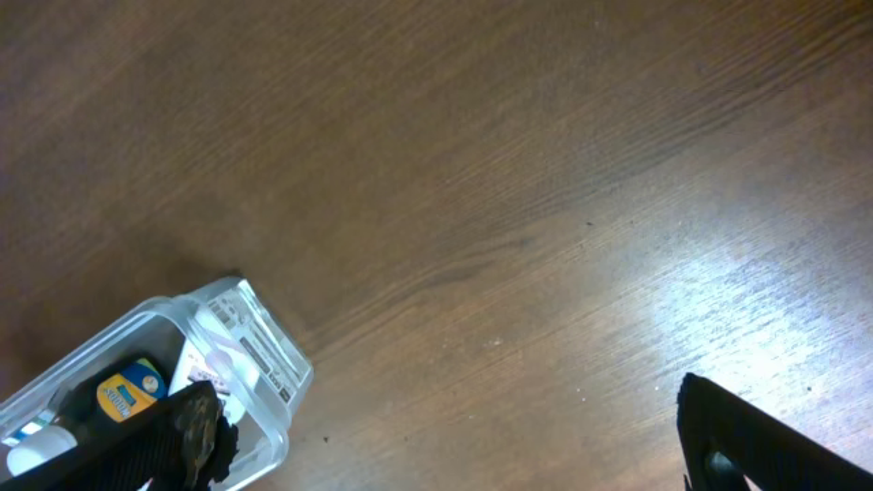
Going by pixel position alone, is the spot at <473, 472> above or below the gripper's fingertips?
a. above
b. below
b. below

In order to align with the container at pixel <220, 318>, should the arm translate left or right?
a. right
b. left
b. left

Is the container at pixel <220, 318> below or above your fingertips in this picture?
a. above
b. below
a. above

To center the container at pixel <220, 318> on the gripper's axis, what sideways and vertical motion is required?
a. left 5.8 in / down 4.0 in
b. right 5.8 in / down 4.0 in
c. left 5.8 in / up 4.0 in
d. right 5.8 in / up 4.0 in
a. left 5.8 in / down 4.0 in

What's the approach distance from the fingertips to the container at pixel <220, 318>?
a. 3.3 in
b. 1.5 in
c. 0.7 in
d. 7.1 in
d. 7.1 in

